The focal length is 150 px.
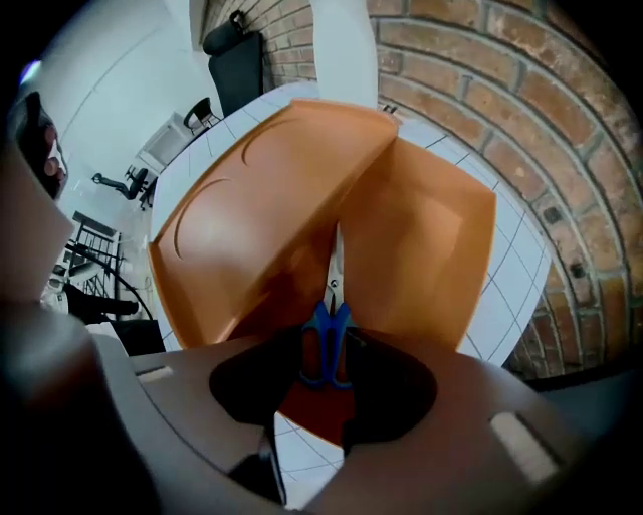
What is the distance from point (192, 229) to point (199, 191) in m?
0.044

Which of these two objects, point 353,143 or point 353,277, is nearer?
point 353,143

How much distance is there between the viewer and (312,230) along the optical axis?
9.8 centimetres

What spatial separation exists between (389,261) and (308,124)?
160 millimetres

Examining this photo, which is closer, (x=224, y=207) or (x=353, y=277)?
(x=224, y=207)

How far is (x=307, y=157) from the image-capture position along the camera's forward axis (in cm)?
11.0

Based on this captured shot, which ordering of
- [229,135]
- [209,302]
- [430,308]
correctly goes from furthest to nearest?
[229,135]
[430,308]
[209,302]

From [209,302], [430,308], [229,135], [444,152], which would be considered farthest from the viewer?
[229,135]

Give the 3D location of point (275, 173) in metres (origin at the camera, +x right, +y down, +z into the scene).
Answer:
(-0.037, -0.064, 0.109)

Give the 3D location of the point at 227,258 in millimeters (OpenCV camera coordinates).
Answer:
(-66, 3, 96)

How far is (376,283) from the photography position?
0.136 m

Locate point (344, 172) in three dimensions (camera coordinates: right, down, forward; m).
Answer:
(0.015, -0.058, 0.100)

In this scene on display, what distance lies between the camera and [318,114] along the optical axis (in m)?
0.128

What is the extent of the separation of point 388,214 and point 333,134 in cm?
9.8

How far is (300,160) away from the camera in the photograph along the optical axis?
0.110 m

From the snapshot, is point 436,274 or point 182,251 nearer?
point 182,251

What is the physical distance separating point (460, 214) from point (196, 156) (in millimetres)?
550

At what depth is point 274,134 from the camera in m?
0.129

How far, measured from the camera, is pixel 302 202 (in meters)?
0.097

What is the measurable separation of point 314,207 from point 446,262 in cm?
14.2

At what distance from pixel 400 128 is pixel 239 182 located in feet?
0.907

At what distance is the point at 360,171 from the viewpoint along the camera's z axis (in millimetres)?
102

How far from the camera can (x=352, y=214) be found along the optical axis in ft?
0.520
